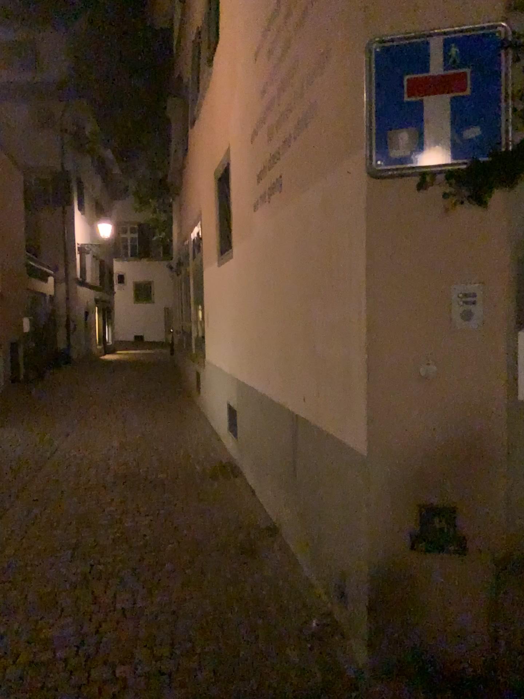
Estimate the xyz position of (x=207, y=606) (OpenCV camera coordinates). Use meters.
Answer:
(-0.28, 1.40, 3.07)

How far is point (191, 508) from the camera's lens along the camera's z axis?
15.0ft

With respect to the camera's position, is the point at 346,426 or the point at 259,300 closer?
the point at 346,426

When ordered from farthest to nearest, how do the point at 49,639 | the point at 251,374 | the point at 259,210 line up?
the point at 251,374, the point at 259,210, the point at 49,639

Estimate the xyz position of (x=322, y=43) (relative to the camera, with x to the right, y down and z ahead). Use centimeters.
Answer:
(31, -153, 297)

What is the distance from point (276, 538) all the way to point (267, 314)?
1.55m

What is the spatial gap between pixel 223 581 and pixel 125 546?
0.92m

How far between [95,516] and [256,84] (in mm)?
3520

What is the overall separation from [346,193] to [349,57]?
0.64 metres

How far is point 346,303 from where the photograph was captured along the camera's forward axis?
2953 millimetres

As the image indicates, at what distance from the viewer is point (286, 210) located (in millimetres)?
3537

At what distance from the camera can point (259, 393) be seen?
4492mm

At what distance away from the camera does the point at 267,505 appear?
4.35 m

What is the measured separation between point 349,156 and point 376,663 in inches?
91.2

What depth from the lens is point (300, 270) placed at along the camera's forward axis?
3.37 m

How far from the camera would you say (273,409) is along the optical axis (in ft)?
13.6

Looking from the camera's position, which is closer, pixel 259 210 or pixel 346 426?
pixel 346 426

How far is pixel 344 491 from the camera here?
3.11m

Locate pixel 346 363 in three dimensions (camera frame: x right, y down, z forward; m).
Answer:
(0.44, 0.11, 2.98)

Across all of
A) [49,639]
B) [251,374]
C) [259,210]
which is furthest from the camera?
[251,374]

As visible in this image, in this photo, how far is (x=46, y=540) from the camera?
412cm

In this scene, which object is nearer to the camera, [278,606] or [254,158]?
[278,606]

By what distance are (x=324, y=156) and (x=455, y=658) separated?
240cm
